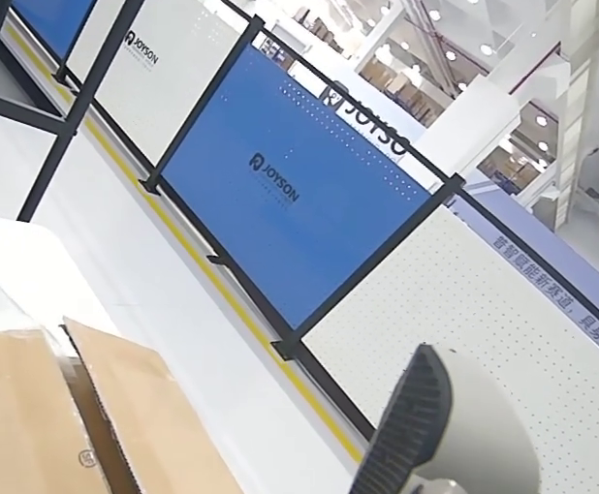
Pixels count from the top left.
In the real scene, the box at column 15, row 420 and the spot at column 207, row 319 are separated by 6.7 feet, point to point.
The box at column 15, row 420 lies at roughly 0.7 feet from the camera.
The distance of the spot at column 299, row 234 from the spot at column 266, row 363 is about 2.4 feet.
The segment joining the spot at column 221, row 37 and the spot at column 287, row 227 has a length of 4.2 feet.
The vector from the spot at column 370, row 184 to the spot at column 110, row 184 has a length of 4.6 feet.
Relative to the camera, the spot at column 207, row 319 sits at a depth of 7.2 feet.
